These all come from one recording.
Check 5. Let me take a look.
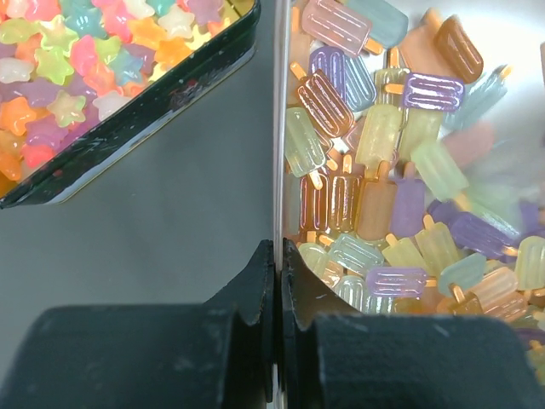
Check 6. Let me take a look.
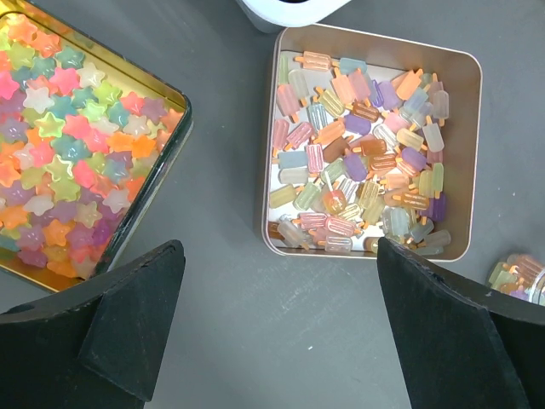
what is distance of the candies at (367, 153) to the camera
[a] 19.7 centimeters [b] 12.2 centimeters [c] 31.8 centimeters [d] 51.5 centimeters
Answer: [c] 31.8 centimeters
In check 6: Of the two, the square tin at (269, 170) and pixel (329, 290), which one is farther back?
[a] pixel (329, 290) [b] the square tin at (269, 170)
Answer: [a] pixel (329, 290)
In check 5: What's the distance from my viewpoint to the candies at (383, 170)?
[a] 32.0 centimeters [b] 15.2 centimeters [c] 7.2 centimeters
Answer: [b] 15.2 centimeters
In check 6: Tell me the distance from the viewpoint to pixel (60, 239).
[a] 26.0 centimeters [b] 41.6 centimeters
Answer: [a] 26.0 centimeters
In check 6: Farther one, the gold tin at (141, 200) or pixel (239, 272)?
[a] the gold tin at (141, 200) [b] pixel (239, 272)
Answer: [b] pixel (239, 272)
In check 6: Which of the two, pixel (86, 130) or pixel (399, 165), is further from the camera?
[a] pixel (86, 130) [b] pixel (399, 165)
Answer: [b] pixel (399, 165)
